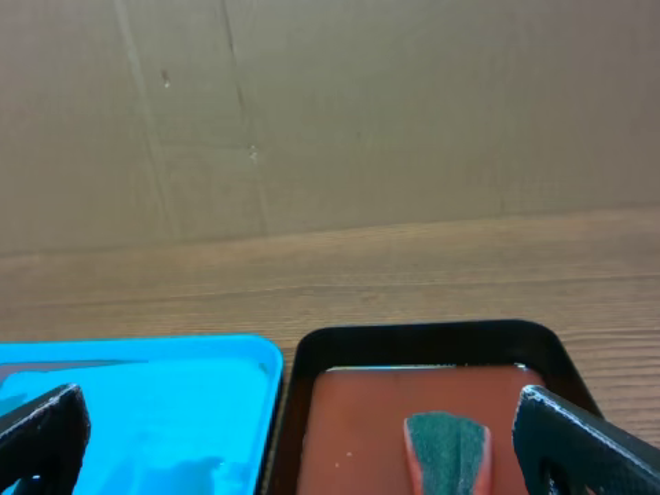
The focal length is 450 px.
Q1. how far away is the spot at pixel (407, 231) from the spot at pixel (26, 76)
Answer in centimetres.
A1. ~57.3 cm

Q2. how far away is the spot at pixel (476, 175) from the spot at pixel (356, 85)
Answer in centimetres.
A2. ~19.6 cm

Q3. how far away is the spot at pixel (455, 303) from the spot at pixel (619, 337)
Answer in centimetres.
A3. ~13.3 cm

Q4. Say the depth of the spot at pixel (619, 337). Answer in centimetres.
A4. ~37.6 cm

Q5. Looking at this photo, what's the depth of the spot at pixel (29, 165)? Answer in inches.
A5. ~25.5 in

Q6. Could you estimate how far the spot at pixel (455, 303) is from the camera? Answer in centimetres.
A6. ~44.6 cm

